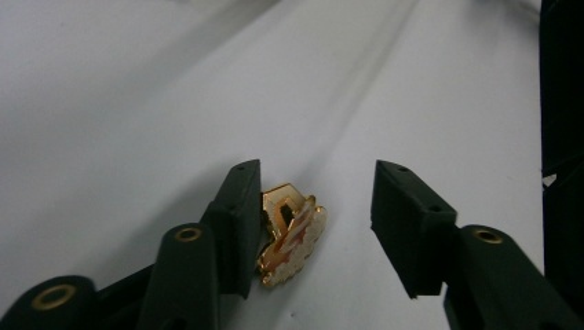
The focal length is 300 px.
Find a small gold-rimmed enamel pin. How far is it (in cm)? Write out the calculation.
Position in the image: (295, 216)
Edge pixels: (288, 278), (296, 190)
Size in the image = √((296 − 288)² + (278 − 190)²) = 88 px
Actual size ≈ 3.2 cm
Distance from the camera = focal length × actual size ÷ size in the image = 300 × 3.2 ÷ 88 = 10.9 cm
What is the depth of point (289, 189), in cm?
11.3
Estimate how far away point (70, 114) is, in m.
0.101
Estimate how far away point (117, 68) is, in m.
0.115
